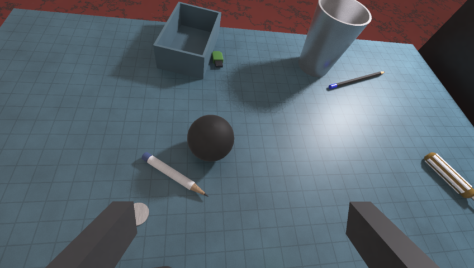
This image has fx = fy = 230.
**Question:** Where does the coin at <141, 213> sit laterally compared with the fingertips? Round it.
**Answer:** 0.11 metres left

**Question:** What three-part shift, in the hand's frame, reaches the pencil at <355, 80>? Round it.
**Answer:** 0.21 metres right; 0.06 metres up; 0.33 metres forward

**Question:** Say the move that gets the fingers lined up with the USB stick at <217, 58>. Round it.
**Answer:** 0.04 metres left; 0.10 metres up

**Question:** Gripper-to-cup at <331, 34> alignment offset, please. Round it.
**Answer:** 0.13 metres right; 0.13 metres up

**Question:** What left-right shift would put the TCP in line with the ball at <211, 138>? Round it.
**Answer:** 0.03 metres left

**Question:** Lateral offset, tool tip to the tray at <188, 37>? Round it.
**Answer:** 0.09 metres left

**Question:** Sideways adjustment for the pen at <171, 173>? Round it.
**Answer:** 0.08 metres left

